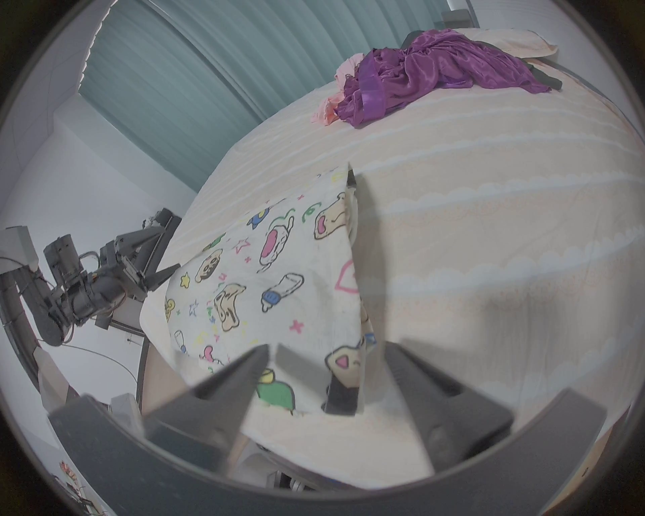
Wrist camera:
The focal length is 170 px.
[request] If you stretched a string from the spot at pixel (209, 229) straight to the spot at pixel (256, 108), how long would it be? A rough figure will do.
[reply] Around 58 in, point to point.
[request] If you stretched a string from the spot at pixel (455, 146) straight to the spot at pixel (259, 233), how long would it be? A rough figure will do.
[reply] Around 9 in, point to point.
[request] If you stretched a string from the spot at pixel (444, 166) straight to the spot at pixel (338, 253), how long would it be? A rough figure will do.
[reply] Around 6 in, point to point.
[request] does the camera sit more than 2.9 in from the spot at pixel (444, 166)
[reply] Yes.
[request] Determine whether the spot at pixel (209, 229) is positioned at a distance of less than 10 in from the camera.
[reply] No.
